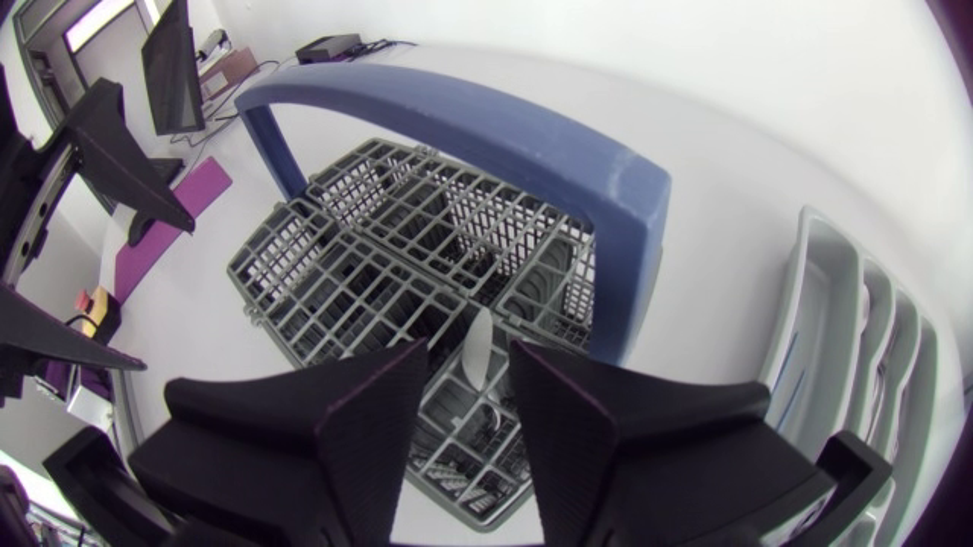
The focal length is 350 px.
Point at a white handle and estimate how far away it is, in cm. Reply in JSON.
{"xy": [475, 348], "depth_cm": 12.4}
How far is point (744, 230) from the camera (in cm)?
28.2
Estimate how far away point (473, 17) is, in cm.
62.0
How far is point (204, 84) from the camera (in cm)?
135.8
